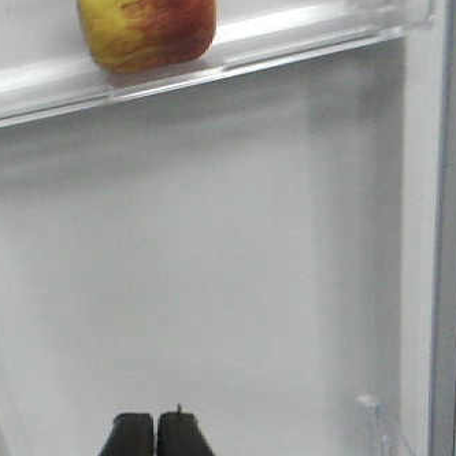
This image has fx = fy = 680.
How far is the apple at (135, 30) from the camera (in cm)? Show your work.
Physical size: about 6.1 cm
Endpoints: (84, 30), (214, 30)
Size in pixels = 214 - 84 = 130 px
Distance = focal length * physical size / size in pixels = 680 * 6.1 / 130 = 31.9 cm
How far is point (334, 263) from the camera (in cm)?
47.8
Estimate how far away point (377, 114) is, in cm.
41.8
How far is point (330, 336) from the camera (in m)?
0.51
